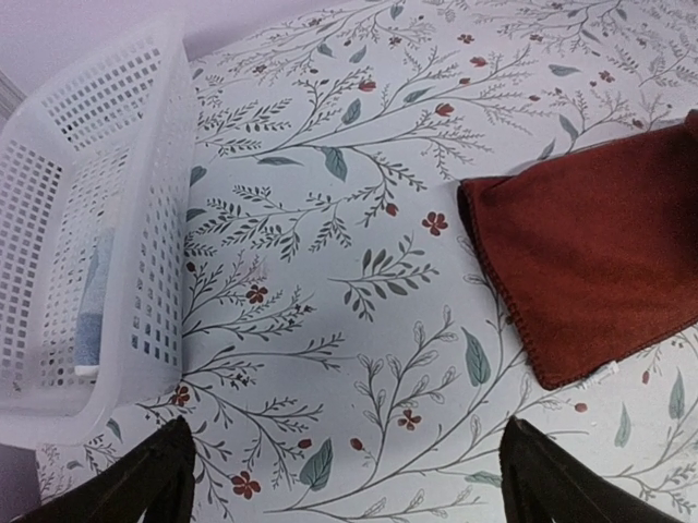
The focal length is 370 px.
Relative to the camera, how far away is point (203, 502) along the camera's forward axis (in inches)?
7.58

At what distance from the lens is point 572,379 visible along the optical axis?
6.95 inches

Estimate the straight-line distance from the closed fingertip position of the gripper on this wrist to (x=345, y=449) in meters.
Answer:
0.115

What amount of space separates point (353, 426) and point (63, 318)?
278 millimetres

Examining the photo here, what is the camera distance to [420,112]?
0.915ft

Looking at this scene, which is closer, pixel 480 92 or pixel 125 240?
pixel 125 240

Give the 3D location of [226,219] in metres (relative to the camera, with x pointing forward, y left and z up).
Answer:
(0.276, 0.092, 0.029)

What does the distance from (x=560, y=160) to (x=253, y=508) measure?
302mm

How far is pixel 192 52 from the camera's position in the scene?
39.7cm

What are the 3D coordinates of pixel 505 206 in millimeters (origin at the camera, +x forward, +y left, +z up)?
(221, -102, 32)

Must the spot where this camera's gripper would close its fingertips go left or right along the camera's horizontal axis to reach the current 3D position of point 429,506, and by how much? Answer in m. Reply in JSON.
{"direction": "right", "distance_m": 0.046}

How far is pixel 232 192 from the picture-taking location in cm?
28.6

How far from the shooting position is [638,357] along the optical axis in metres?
0.172

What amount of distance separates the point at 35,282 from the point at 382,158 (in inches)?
13.95

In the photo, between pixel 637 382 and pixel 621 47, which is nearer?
pixel 637 382

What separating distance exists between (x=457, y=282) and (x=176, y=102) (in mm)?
244

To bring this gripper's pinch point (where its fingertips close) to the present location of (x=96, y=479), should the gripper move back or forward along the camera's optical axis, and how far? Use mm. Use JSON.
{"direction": "back", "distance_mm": 36}

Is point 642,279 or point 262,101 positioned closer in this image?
point 642,279

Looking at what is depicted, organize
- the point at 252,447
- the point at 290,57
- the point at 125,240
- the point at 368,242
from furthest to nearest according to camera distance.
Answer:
the point at 290,57
the point at 368,242
the point at 252,447
the point at 125,240

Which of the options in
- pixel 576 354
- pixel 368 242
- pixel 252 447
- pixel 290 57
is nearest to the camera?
pixel 576 354

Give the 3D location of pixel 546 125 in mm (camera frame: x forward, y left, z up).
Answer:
(250, -158, 103)

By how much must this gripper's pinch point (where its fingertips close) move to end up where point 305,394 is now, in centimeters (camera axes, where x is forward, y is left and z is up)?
(11.7, 2.4, -3.1)

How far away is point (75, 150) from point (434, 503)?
1.603 ft

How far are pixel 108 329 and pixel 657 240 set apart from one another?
31.7 centimetres

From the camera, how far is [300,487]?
188 millimetres

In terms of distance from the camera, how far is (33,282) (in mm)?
282

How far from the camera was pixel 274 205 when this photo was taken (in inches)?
10.65
